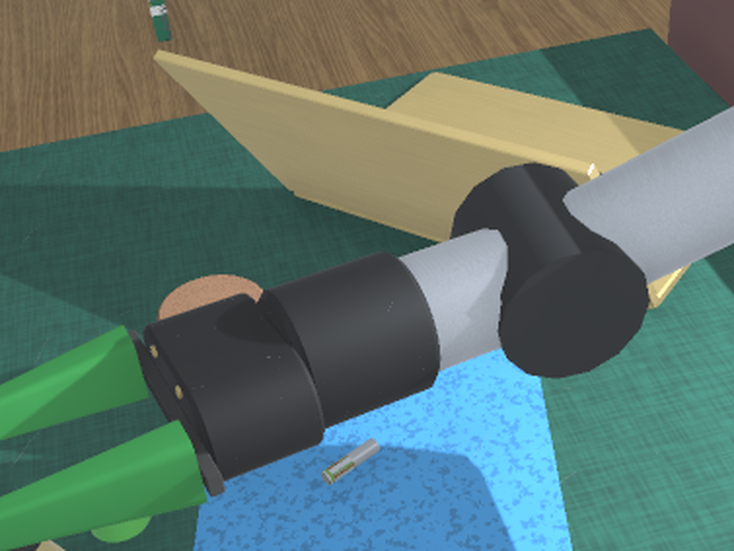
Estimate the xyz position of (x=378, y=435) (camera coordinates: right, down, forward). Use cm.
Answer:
(0.8, 11.1, 78.8)

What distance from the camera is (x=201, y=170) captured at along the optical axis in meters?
1.098

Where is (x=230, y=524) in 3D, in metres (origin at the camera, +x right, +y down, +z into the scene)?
(-0.089, 0.162, 0.736)

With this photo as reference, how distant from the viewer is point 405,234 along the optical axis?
980 mm

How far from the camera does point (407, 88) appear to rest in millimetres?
1189

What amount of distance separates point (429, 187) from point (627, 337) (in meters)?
0.361

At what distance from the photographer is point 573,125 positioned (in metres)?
1.075

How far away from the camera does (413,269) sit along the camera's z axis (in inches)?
18.86

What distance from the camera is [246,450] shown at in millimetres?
429

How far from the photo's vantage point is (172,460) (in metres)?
0.411

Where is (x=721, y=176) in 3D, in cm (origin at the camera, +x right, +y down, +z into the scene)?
(14.6, -4.1, 46.8)

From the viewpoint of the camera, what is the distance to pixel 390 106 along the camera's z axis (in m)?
1.138

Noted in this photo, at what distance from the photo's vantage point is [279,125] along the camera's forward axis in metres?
0.870
